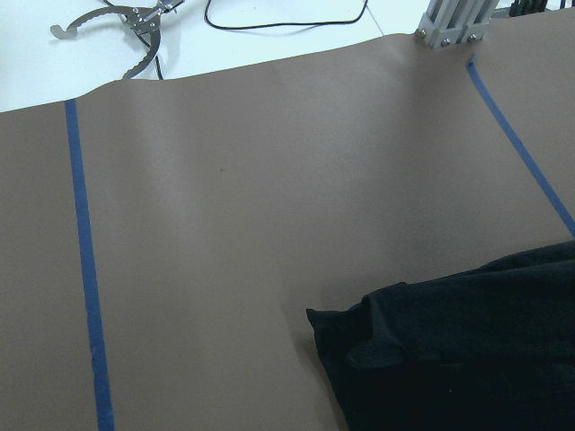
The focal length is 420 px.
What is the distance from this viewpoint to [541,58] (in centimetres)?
45.4

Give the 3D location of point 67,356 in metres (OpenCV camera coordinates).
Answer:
(-0.157, 0.099, 0.298)

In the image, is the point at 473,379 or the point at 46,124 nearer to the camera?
the point at 473,379

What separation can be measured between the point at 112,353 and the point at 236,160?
0.187 m

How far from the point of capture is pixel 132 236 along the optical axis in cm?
34.0

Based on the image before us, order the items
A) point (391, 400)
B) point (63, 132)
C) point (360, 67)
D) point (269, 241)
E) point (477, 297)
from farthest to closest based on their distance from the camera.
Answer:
point (360, 67) > point (63, 132) > point (269, 241) > point (477, 297) > point (391, 400)

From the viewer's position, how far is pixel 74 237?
0.338m

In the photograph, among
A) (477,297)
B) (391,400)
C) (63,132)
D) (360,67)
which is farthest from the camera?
(360,67)

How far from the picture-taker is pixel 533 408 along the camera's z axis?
28.5cm

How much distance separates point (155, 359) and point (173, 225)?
0.106 meters

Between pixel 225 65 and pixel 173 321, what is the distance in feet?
1.278

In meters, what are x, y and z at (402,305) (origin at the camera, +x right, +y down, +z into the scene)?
(0.084, 0.064, 0.306)

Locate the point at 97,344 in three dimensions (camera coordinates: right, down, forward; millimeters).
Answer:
(-138, 92, 302)

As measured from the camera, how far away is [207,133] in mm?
390

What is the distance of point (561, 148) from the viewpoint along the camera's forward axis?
401mm

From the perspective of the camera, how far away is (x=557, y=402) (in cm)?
28.7

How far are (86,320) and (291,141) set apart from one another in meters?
0.227

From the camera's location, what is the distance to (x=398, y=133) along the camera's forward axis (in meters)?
0.400

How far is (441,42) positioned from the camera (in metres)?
0.441

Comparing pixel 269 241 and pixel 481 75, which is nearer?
pixel 269 241

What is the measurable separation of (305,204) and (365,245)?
0.062 meters

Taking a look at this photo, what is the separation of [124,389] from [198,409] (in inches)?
2.11

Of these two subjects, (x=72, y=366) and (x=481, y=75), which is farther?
(x=481, y=75)
